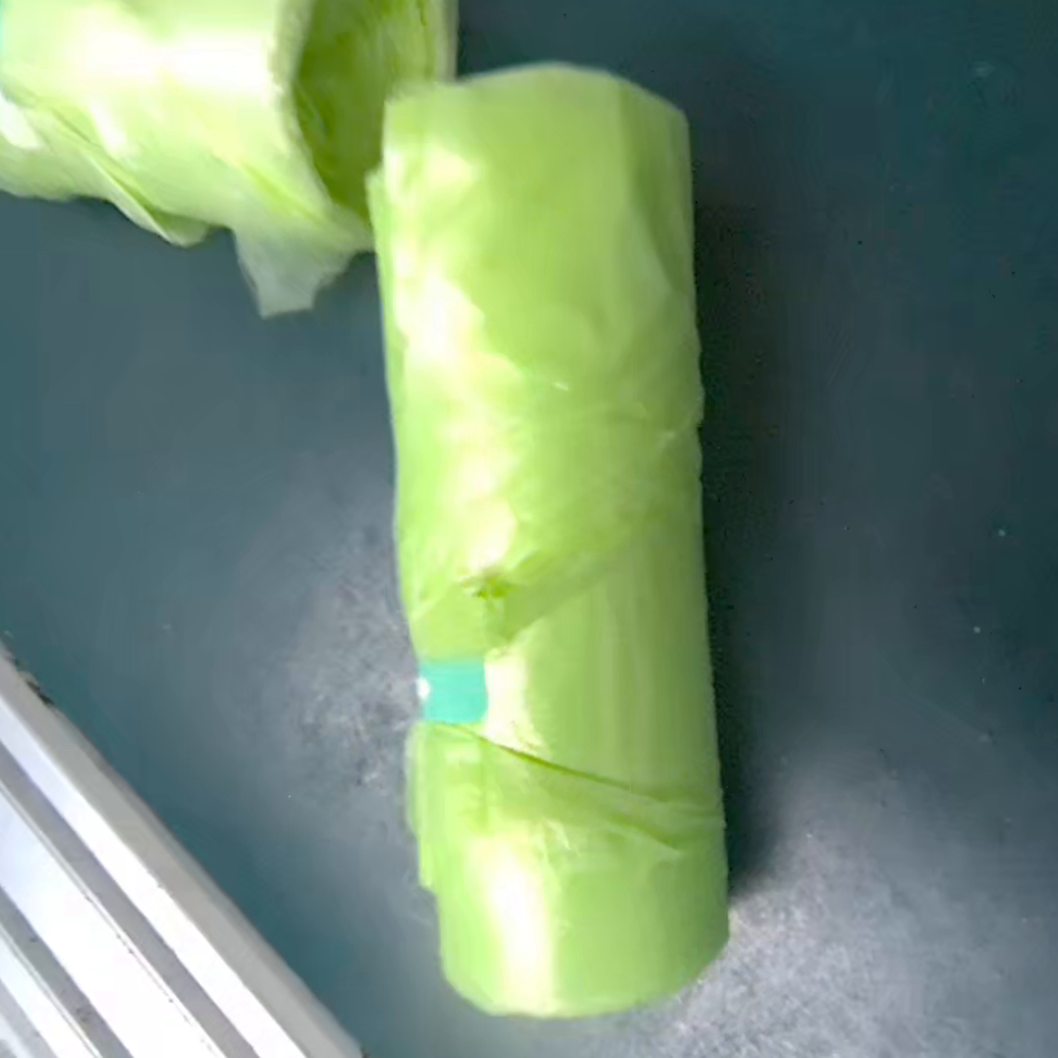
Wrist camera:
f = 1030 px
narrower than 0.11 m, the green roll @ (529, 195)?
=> Yes
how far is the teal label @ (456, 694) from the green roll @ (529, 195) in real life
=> 0.070 m
